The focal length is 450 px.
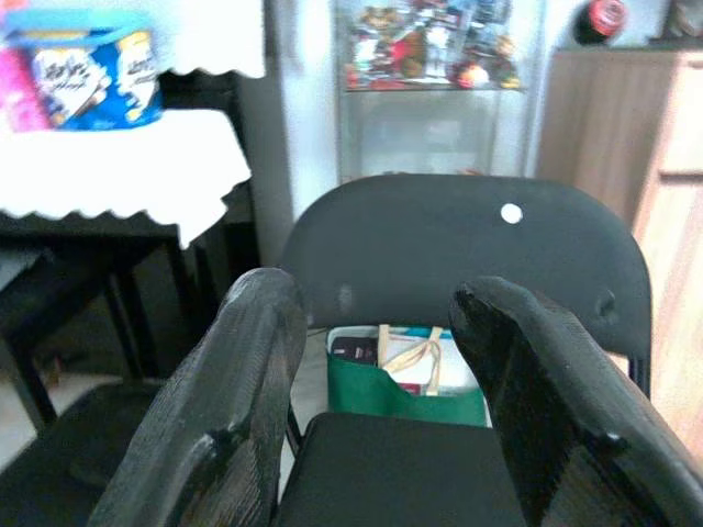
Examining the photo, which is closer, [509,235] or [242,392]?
[242,392]

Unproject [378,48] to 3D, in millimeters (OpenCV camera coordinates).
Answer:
(47, -453, 932)

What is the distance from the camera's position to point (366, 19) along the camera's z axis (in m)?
1.035

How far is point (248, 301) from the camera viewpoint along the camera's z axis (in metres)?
0.080

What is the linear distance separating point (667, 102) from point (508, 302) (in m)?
0.755

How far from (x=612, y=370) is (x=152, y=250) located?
1.001 meters

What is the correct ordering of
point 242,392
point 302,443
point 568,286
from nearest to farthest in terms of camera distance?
point 242,392, point 568,286, point 302,443

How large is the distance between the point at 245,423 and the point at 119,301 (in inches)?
43.45

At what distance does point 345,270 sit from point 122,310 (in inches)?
28.56

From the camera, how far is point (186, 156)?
689 millimetres

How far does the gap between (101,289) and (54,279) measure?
0.323 feet

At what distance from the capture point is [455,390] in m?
0.936

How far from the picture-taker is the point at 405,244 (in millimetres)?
540

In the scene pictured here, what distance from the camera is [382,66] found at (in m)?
0.931

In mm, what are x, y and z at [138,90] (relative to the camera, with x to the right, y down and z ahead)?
(-365, -296, 753)

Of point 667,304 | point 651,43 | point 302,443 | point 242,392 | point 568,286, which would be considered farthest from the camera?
point 651,43

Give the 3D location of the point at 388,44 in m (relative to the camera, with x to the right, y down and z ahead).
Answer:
(0.069, -0.466, 0.939)

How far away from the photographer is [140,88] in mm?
756

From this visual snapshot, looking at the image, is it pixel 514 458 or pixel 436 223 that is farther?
pixel 436 223

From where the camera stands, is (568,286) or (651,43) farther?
(651,43)

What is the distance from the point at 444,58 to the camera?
37.47 inches

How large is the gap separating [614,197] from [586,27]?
0.485 metres

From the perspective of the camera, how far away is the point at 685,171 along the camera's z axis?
0.688 meters
